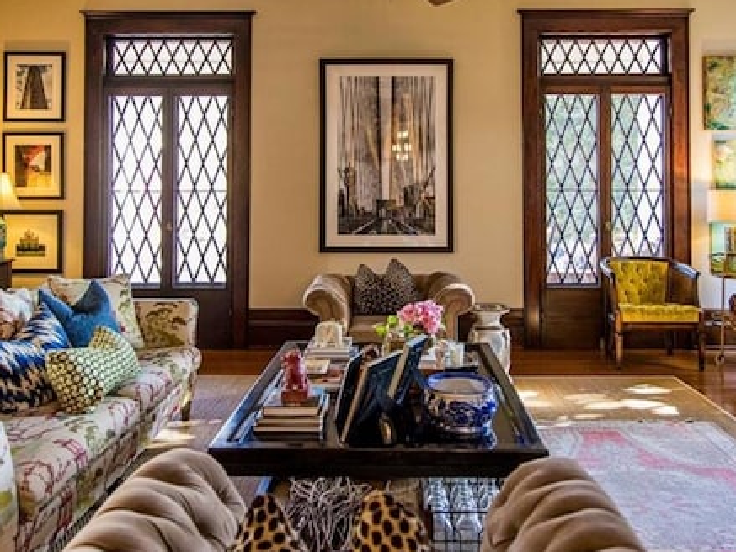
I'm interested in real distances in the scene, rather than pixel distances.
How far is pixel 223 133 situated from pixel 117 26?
1.26 m

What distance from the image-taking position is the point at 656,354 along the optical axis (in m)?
5.93

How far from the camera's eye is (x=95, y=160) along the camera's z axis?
6051 millimetres

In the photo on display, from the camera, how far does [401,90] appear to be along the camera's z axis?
5.94m

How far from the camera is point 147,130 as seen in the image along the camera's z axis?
6.12m

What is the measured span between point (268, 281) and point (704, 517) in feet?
13.1

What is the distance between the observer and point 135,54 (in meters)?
6.15

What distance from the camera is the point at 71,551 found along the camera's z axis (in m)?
1.04

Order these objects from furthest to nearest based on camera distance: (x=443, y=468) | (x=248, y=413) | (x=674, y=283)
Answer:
1. (x=674, y=283)
2. (x=248, y=413)
3. (x=443, y=468)

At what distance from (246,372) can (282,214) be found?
1442 mm

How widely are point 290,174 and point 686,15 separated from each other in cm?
362

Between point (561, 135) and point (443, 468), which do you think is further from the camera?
point (561, 135)

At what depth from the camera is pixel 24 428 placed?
2.67 m

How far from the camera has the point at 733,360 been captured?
5652mm

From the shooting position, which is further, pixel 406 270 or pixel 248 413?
pixel 406 270

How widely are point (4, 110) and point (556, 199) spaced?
4.80 m

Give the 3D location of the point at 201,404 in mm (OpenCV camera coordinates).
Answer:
(-1046, 806, 4508)

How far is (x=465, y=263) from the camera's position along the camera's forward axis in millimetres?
6055

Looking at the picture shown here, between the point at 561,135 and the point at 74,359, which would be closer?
the point at 74,359

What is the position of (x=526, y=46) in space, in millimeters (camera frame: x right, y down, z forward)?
(1341, -1947, 5915)

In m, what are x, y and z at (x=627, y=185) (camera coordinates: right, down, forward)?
(2.24, -0.78, 6.07)

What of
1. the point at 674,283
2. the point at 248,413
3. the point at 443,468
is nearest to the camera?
the point at 443,468

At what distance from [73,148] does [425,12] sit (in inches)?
127
